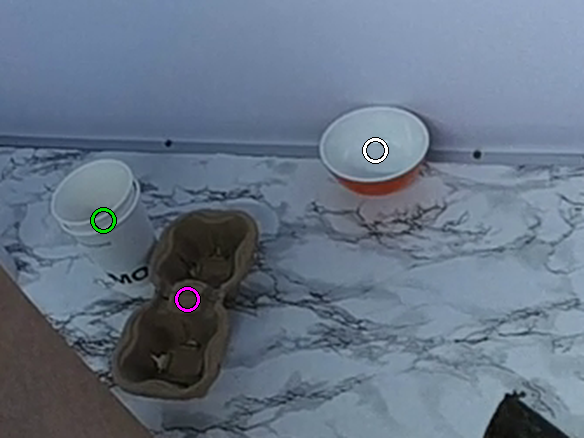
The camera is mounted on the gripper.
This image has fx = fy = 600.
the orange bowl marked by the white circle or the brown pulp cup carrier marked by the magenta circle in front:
brown pulp cup carrier
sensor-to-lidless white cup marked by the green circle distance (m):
0.551
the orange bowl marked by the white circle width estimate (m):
0.116
